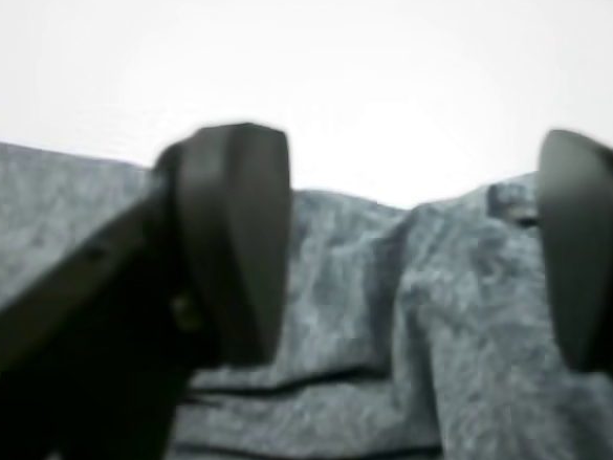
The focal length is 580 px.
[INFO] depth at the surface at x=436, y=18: 11 in.
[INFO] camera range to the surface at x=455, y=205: 10 in.
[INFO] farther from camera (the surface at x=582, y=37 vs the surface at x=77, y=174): The surface at x=77, y=174.
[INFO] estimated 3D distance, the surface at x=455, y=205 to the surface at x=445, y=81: 3 in.
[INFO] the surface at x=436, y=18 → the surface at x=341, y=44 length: 2 in.
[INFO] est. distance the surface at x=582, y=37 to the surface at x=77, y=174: 10 in.
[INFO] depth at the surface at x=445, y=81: 11 in.
